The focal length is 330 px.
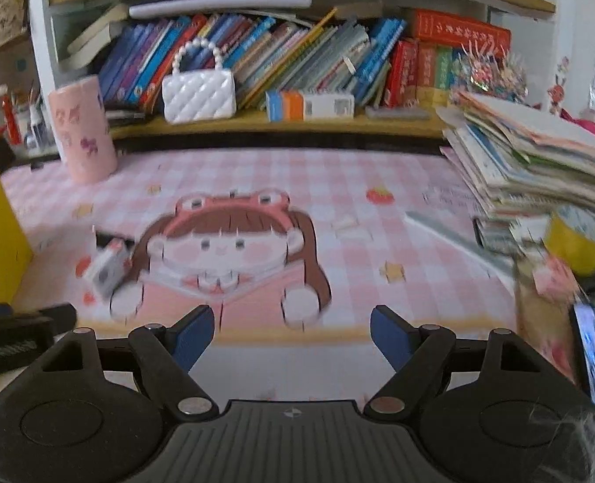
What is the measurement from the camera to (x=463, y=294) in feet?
0.95

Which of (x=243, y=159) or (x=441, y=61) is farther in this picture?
(x=441, y=61)

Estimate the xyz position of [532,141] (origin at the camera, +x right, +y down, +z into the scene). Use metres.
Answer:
(0.273, -0.113, 0.295)

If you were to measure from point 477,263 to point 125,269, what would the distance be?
0.38 meters

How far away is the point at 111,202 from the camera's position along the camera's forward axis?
40.8 cm

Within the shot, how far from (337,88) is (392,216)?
0.980 feet

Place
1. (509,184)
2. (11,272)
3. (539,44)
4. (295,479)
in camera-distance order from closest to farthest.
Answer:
(295,479) < (11,272) < (509,184) < (539,44)

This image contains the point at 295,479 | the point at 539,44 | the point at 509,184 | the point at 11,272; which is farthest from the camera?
the point at 539,44

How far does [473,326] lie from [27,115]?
3.382 ft

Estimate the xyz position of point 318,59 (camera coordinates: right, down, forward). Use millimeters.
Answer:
(39, -321, 515)

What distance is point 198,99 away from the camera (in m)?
0.50

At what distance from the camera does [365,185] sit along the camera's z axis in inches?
17.36

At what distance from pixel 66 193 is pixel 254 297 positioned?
38.7 centimetres

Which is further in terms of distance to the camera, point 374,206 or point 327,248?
point 374,206

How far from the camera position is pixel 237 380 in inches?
8.90

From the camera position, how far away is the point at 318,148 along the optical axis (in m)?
0.55

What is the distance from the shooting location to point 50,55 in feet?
1.30

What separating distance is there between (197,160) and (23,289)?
1.081ft

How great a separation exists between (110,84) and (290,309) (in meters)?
0.59

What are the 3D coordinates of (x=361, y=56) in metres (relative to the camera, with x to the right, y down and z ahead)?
(0.117, -0.330, 0.513)

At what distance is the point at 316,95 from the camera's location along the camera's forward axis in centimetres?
51.4

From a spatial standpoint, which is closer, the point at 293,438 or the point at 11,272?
the point at 293,438

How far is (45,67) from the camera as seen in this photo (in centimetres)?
40.8
